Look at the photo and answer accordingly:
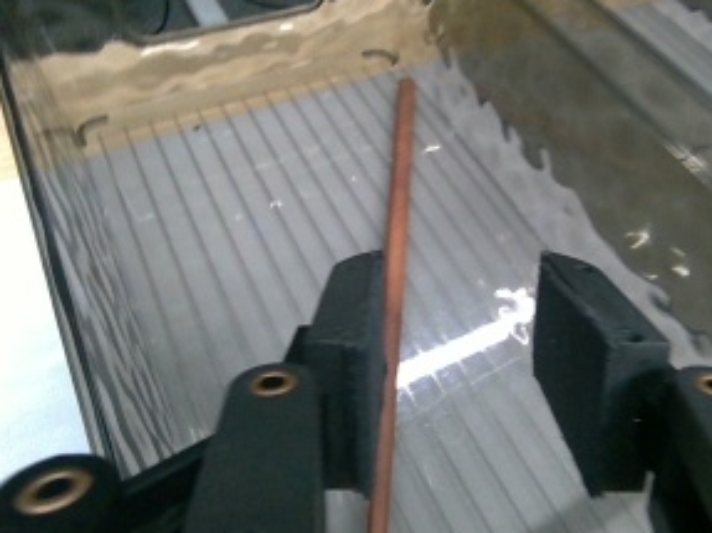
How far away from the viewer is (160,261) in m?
0.205

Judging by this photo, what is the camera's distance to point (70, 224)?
144mm

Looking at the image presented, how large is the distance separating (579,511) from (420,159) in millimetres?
149

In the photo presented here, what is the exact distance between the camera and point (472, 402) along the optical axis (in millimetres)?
177

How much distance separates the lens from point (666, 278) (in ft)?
0.530

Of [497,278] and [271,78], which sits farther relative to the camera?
[271,78]

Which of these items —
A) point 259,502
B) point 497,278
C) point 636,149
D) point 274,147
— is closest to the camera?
point 259,502

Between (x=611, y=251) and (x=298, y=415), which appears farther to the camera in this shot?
(x=611, y=251)

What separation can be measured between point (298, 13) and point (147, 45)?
6.4cm

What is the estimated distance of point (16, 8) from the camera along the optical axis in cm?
19.7

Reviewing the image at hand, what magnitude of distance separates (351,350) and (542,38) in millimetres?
148

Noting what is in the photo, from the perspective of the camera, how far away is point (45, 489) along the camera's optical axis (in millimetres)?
61

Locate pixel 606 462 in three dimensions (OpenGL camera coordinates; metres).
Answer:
(0.037, -0.029, -0.076)

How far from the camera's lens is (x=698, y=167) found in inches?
5.45

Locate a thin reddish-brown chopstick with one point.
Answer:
[393,251]

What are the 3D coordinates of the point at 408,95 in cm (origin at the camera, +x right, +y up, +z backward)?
(2.5, 8.0, -25.0)

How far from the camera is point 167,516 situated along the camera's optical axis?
65 mm

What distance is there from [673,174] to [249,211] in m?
0.151
